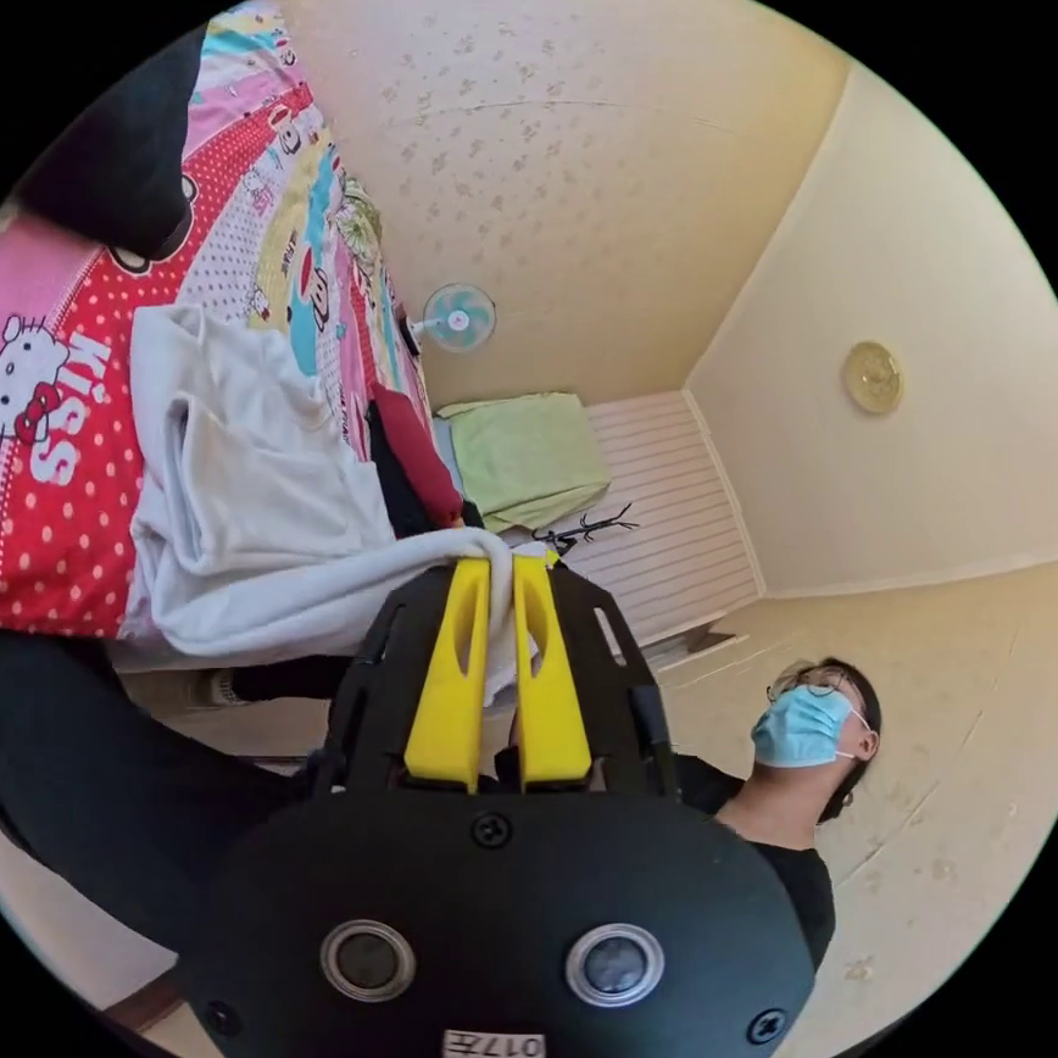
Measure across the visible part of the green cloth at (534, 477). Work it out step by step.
Physical span ≈ 101.6 cm
Endpoints: (508, 399), (549, 522)
Span in the image = √((549 − 508)² + (522 − 399)²) = 130 px
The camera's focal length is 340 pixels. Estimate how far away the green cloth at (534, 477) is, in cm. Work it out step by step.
Depth = focal length × physical span / span in the image = 340 × 101.6 / 130 = 265.7 cm
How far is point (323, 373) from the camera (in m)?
0.52
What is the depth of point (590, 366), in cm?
236.0
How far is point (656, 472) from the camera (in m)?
2.82
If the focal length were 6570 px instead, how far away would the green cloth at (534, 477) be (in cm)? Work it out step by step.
Depth = focal length × physical span / span in the image = 6570 × 101.6 / 130 = 5134.7 cm
